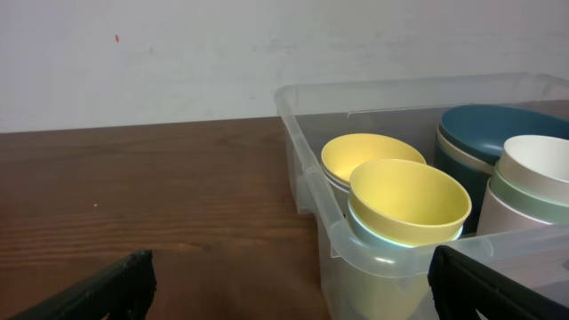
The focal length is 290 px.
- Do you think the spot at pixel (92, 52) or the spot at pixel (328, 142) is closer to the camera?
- the spot at pixel (328, 142)
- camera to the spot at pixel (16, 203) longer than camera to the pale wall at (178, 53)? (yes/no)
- no
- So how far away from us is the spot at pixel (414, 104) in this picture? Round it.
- 40 centimeters from the camera.
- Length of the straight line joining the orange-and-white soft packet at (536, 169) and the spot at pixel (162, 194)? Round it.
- I don't see any orange-and-white soft packet in this image.
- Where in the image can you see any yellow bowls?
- (408, 204)
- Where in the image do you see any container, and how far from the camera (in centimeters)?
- (306, 169), 21 centimeters
